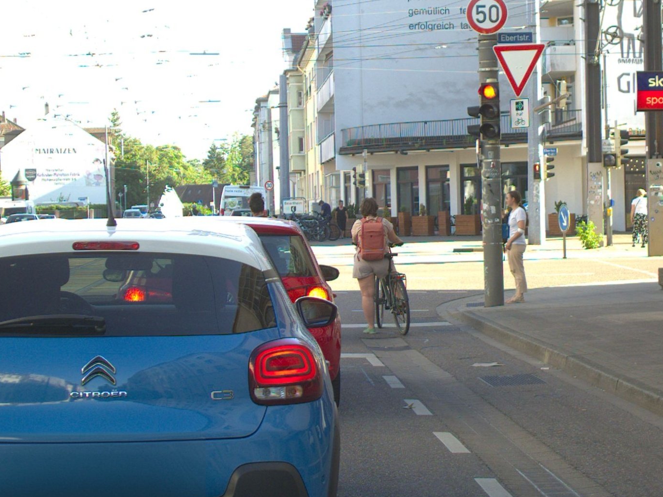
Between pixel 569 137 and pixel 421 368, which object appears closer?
pixel 421 368

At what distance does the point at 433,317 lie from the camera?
75.0ft

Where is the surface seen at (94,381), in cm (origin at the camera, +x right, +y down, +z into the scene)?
(-79, 44, 551)

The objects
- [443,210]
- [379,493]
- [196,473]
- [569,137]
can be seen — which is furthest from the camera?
[443,210]

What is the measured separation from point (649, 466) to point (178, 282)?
468cm

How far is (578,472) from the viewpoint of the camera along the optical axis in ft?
31.7

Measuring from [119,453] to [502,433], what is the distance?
20.6 feet

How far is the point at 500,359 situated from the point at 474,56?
192 ft

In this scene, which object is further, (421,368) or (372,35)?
(372,35)

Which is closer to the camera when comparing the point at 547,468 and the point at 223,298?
the point at 223,298

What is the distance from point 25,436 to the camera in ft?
18.4

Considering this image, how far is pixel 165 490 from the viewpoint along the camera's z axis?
551cm

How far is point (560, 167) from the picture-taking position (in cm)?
5824

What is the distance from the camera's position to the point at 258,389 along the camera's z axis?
18.9ft

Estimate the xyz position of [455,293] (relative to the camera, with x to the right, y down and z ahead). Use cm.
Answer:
(206, 75, 2749)

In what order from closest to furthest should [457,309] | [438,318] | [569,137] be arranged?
[438,318] → [457,309] → [569,137]

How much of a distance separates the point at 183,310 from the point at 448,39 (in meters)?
69.2

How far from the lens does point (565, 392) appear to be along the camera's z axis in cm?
1350

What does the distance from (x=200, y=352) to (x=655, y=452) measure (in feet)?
16.9

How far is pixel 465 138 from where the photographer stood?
66.7 metres

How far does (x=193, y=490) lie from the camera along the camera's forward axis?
557 cm

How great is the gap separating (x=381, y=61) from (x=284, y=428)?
225ft

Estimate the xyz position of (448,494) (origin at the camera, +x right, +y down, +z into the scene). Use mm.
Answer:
(638, 1331, 8987)
